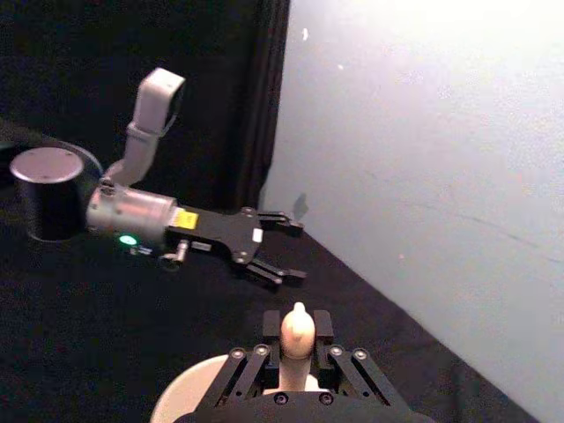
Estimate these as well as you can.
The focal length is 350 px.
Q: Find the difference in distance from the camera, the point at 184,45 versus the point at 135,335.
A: Approx. 463 mm
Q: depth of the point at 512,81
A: Approx. 409 mm
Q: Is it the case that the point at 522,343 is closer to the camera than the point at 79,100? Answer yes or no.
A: Yes
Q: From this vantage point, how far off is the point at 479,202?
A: Approx. 443 mm
